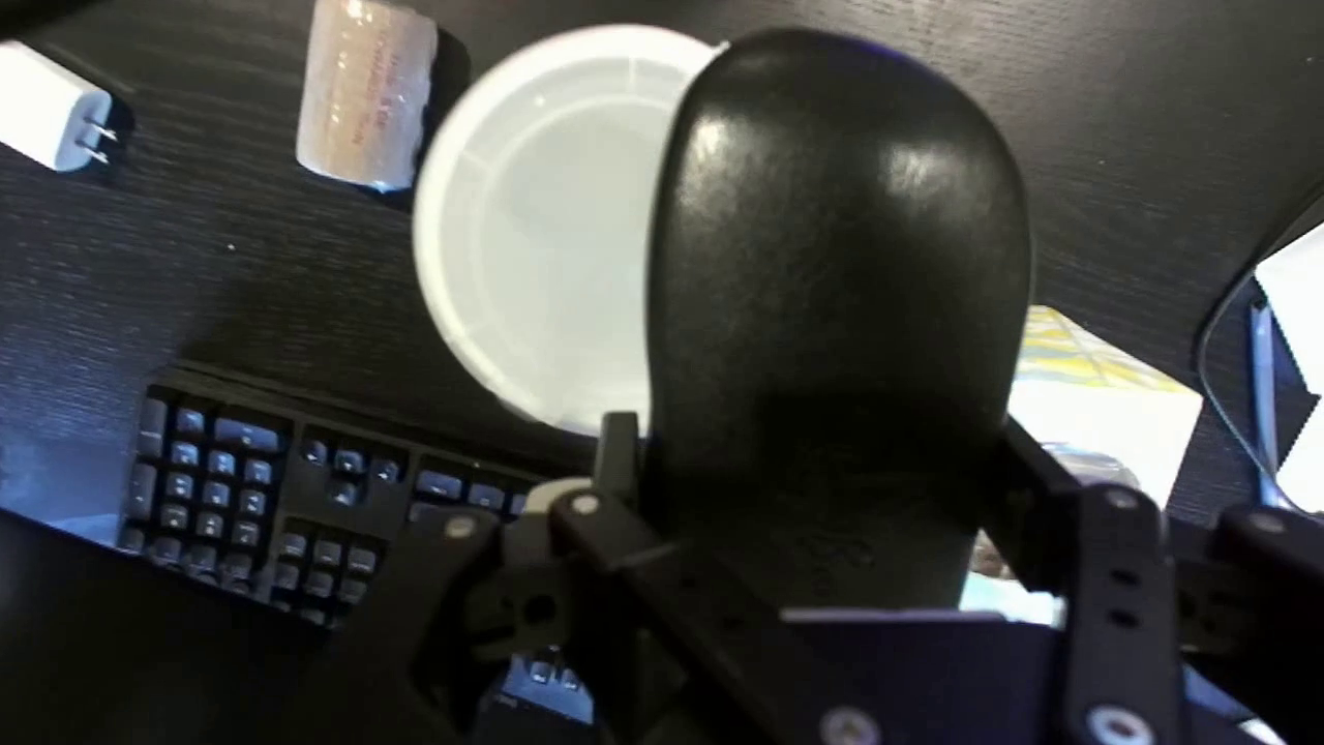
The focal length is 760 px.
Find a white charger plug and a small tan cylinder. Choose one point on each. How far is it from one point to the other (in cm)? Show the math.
White charger plug: at (53, 109), depth: about 34.9 cm
Small tan cylinder: at (367, 94), depth: about 33.2 cm
Gap in the image plane: about 15.1 cm
Depth gap = 34.9 - 33.2 = 1.7 cm
Straight-line distance = sqrt(gap in the image plane^2 + depth gap^2) = sqrt(15.1^2 + 1.7^2) = 15.2 cm
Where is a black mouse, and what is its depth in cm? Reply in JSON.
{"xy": [838, 239], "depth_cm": 12.8}
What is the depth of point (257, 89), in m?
0.372
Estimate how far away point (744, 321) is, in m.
0.131
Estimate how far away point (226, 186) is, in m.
0.388
